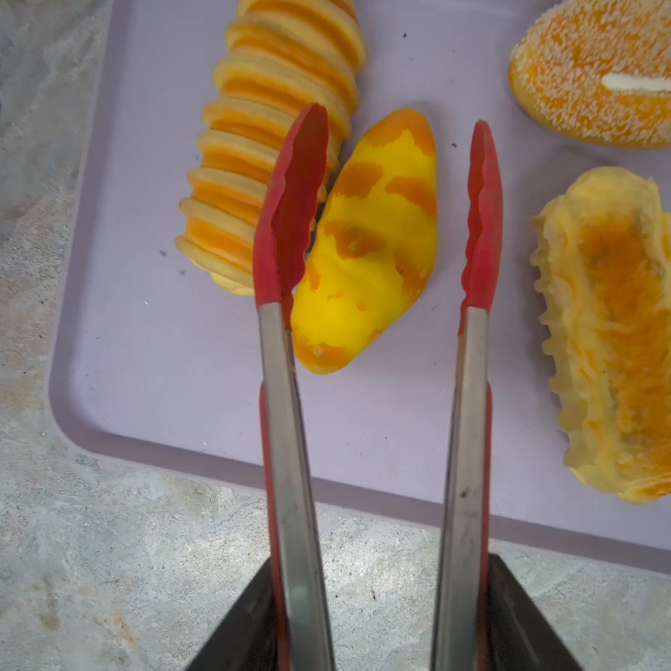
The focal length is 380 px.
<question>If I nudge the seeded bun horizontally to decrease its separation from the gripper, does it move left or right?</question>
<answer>Left.</answer>
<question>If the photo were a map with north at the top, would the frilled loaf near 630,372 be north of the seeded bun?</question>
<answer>No.</answer>
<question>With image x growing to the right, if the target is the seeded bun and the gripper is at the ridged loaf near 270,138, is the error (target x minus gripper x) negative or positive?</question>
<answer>Positive.</answer>
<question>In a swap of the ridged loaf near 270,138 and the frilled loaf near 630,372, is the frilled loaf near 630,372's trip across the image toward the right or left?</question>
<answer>Left.</answer>
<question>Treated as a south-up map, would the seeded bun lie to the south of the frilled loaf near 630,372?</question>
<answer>Yes.</answer>
